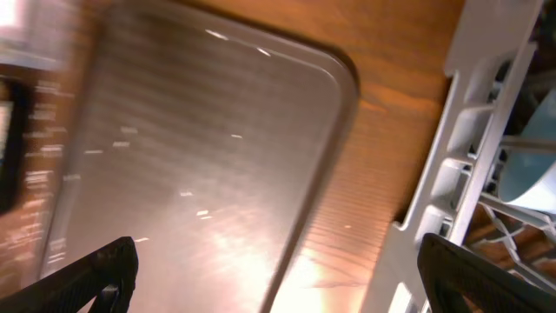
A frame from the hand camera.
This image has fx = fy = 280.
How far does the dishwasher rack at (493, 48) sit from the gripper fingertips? 220 mm.
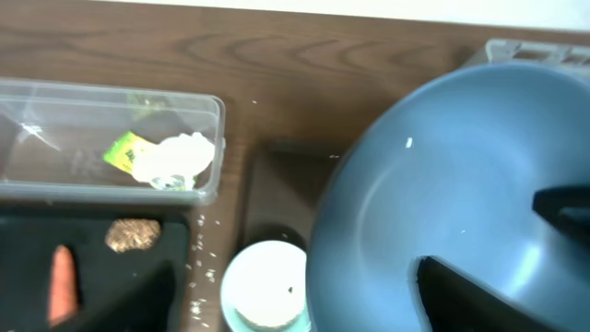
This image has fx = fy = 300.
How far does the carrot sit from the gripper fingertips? 394 mm.
